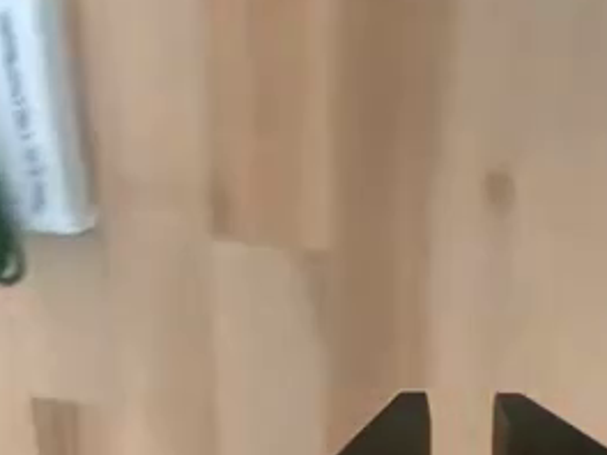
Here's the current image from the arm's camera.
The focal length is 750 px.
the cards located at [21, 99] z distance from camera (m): 0.270
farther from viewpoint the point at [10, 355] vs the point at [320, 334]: point at [10, 355]
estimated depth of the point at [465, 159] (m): 0.241
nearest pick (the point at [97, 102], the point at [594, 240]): point at [594, 240]
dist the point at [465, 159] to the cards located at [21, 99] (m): 0.151
